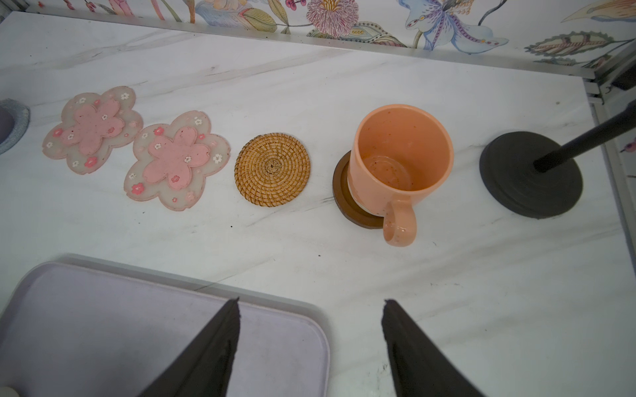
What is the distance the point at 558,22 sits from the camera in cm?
33.2

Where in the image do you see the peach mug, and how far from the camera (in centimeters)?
[400, 161], 28.3 centimeters

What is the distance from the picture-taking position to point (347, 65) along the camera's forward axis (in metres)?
0.378

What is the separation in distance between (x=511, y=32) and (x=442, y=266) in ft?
1.225

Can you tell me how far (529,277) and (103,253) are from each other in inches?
20.46

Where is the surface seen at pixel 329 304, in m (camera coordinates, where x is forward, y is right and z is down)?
(0.255, 0.021, 0.122)

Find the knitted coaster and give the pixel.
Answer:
[18, 125]

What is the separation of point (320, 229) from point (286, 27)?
37.3 cm

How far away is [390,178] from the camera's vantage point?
0.937 feet

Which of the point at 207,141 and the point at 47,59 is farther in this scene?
the point at 47,59

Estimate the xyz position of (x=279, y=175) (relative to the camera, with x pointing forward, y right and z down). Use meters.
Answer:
(0.307, -0.043, -0.019)

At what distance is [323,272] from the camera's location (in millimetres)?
267

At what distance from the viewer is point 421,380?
0.066 m

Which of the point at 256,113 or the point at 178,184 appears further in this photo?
the point at 256,113

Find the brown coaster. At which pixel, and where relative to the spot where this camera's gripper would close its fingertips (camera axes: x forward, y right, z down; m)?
(347, 202), offset (0.189, 0.047, -0.036)

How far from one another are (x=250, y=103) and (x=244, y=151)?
3.35 inches

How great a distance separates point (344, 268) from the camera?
0.876 ft

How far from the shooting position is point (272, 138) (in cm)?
32.9

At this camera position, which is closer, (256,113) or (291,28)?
(256,113)

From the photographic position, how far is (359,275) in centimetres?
26.4
